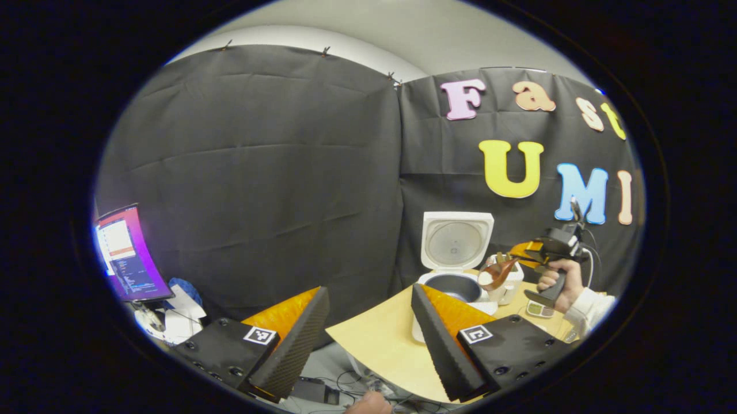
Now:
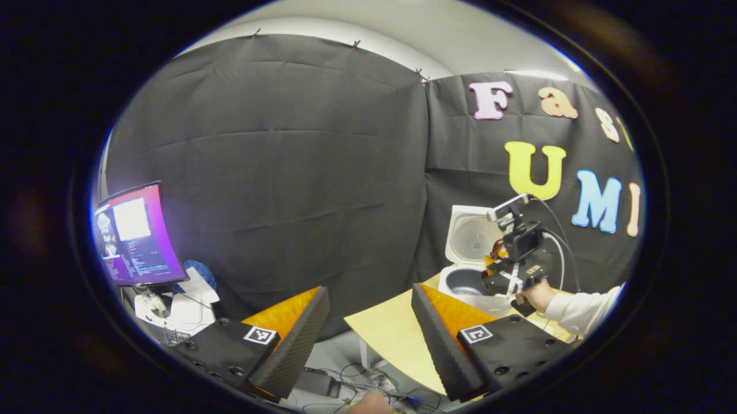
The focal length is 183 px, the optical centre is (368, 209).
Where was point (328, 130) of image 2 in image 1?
[296, 142]
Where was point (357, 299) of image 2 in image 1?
[339, 310]
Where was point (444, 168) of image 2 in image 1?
[418, 173]
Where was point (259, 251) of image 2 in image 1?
[238, 268]
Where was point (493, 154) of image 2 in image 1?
[467, 154]
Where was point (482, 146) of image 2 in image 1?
[456, 148]
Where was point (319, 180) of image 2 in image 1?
[290, 193]
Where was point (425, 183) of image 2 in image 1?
[400, 189]
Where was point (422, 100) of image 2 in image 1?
[394, 104]
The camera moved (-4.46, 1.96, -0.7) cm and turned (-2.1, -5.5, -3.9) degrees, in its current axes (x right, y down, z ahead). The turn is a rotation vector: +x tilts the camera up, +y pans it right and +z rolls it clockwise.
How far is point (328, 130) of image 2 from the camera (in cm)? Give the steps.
In image 1: (296, 142)
Lens distortion: too large to triangulate
Estimated depth ~ 73.5 cm
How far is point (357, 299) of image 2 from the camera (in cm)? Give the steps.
In image 1: (339, 310)
Lens distortion: too large to triangulate
Estimated depth ~ 101.2 cm
